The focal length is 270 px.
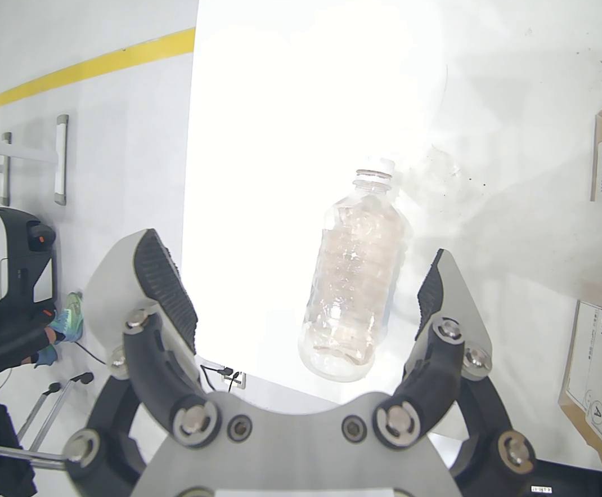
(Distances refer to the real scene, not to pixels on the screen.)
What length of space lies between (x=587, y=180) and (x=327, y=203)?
8.33 inches

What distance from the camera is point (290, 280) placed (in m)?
0.290

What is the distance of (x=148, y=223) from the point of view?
3.820 ft

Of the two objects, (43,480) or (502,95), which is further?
(43,480)

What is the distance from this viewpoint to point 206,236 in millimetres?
325

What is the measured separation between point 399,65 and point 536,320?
0.249m

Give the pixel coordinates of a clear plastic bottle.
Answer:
[352,276]

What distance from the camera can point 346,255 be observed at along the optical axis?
0.702 feet

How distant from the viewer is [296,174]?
27.8 centimetres

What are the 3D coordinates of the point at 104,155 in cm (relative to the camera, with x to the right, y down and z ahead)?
(-94.6, -44.6, 123.9)

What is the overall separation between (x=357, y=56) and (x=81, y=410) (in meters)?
2.058

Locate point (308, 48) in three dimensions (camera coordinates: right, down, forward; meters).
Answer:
(0.007, -0.203, 0.262)

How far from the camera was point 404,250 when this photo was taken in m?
0.247

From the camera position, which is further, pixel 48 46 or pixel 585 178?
pixel 48 46

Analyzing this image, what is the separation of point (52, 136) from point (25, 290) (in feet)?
2.762

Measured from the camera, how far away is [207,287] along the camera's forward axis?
1.084 feet

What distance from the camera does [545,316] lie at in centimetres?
21.1

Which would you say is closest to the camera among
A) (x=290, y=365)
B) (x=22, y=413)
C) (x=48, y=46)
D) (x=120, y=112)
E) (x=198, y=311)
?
(x=290, y=365)
